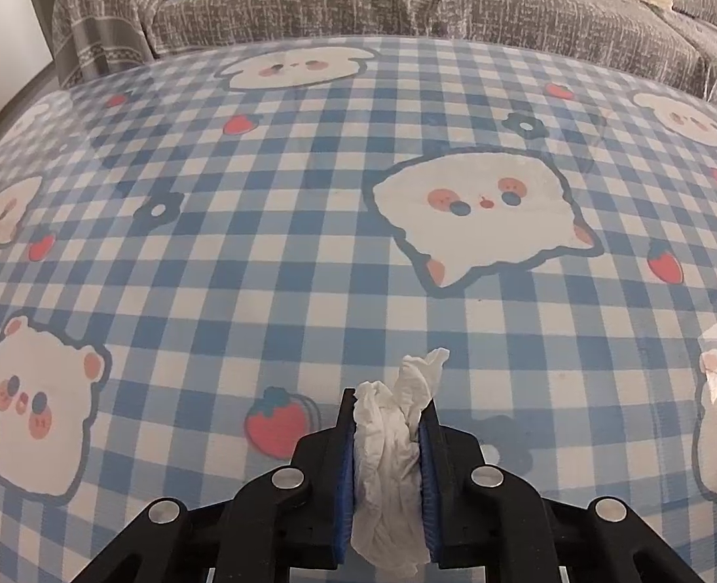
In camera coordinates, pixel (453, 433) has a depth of 0.091 m.
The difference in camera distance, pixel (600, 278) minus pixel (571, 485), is 0.046 m.
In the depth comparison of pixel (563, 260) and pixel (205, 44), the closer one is pixel (563, 260).
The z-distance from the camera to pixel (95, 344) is 0.149 m.
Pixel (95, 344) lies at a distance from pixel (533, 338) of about 0.182 m.
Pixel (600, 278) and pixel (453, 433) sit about 0.114 m from each other.
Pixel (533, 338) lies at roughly 0.142 m from the camera.
